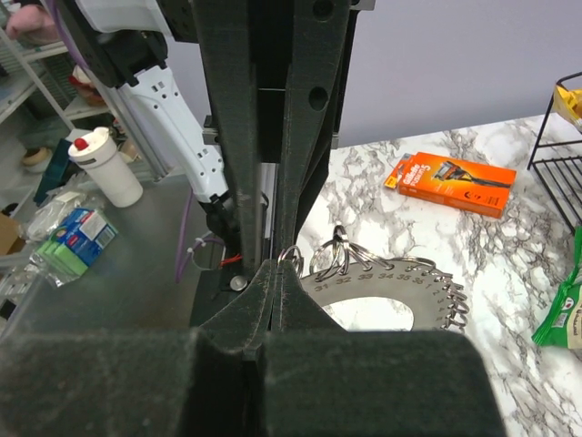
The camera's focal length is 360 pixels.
For the surface at (215, 148) and the surface at (38, 182), whose distance to the camera is larger? Answer in JSON.
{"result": "surface at (38, 182)"}
Check which of the surface at (302, 421) and the surface at (490, 42) is farther from the camera. Answer in JSON.
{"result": "surface at (490, 42)"}
What's farther from the viewpoint: the surface at (159, 242) or the surface at (524, 211)? Answer in JSON.
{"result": "surface at (159, 242)"}
How far away from the viewer does the surface at (40, 262) sit in inches? A rough figure will do. Answer in JSON.
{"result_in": 26}
I'm wondering how far the surface at (40, 262) is from the surface at (159, 242). I need it in inches. A rough figure will do. Answer in JSON.
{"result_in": 9}
Find the real distance, not the image one, between the surface at (38, 182) and the surface at (490, 42). I need it in inches. A rough figure will do. Answer in JSON.
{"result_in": 106}
